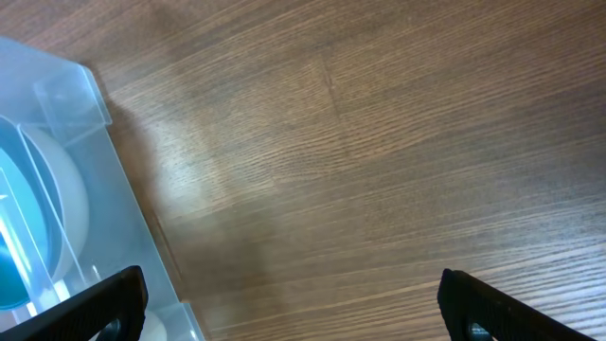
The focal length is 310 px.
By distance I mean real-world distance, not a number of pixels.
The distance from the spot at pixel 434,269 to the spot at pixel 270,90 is 21.5 centimetres.
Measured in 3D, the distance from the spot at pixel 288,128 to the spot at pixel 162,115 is 13.1 centimetres.
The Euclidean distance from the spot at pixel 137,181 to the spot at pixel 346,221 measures 22.0 centimetres.
